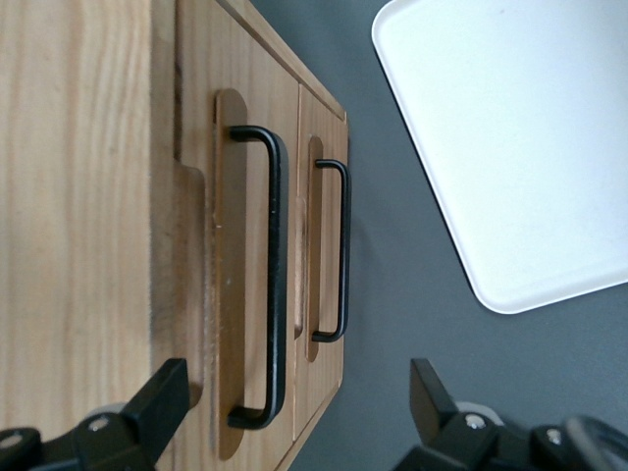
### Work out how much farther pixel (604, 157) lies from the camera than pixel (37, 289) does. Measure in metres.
0.206 m.

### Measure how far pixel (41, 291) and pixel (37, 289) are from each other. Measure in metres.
0.003 m.

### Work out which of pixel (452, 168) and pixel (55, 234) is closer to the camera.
Pixel (55, 234).

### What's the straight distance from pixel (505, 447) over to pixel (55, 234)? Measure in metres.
0.194 m.

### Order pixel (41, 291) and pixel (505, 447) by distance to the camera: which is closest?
Pixel (505, 447).

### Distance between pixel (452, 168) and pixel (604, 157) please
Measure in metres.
0.148 m.

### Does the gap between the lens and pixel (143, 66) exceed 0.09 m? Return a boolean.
True

